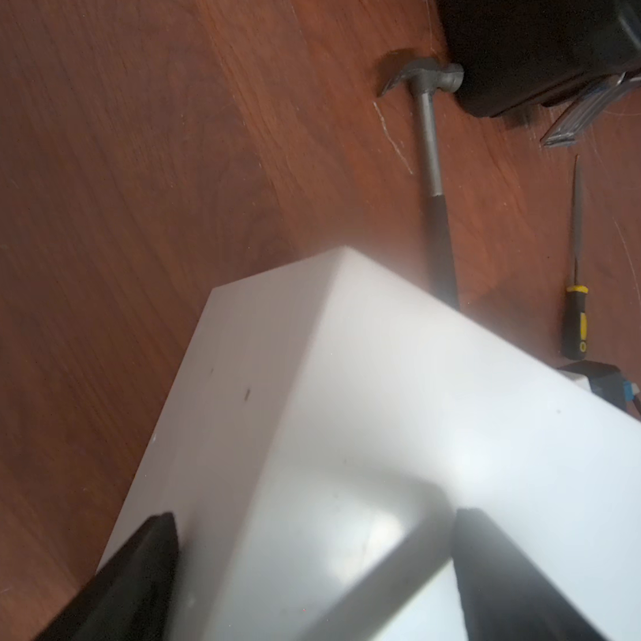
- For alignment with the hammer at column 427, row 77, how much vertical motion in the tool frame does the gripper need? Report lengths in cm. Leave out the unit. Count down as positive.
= -9.7
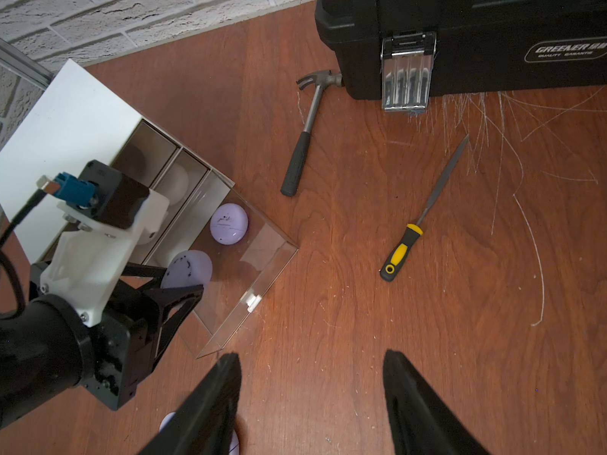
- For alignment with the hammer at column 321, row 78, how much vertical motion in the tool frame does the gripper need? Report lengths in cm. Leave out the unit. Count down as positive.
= -9.7
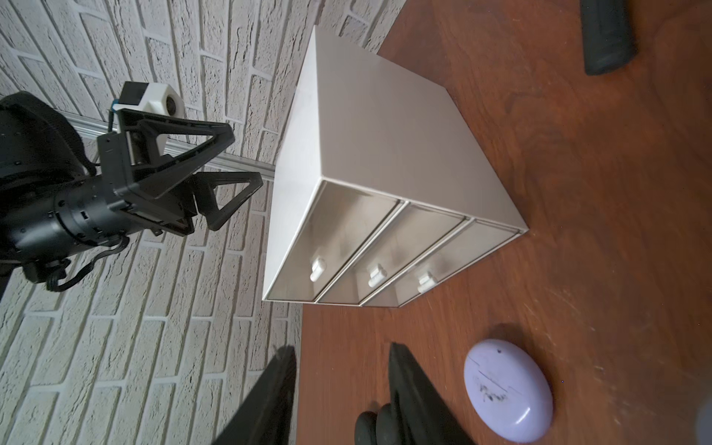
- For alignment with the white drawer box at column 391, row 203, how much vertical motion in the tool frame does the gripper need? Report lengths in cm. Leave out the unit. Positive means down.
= -3.6
